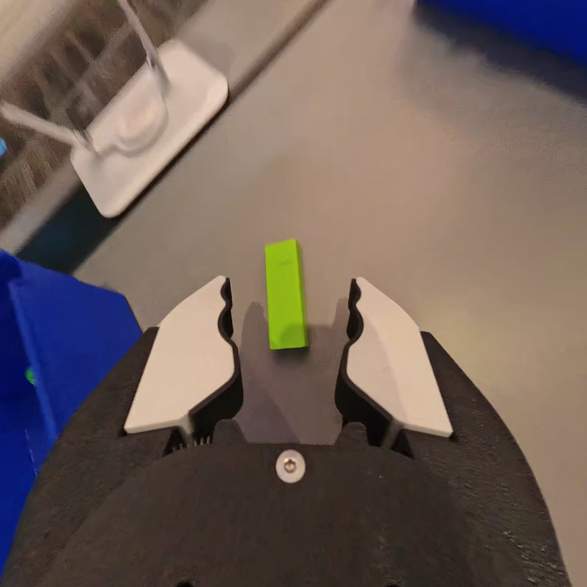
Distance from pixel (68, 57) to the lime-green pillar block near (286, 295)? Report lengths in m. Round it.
3.22 meters
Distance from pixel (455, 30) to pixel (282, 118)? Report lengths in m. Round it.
0.17 meters
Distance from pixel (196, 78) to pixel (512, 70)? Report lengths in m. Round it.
0.33 meters
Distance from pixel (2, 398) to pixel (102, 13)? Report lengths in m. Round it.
3.14 meters
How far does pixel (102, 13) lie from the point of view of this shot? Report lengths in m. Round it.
1.97 meters
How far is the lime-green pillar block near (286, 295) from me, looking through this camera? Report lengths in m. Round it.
0.20 meters
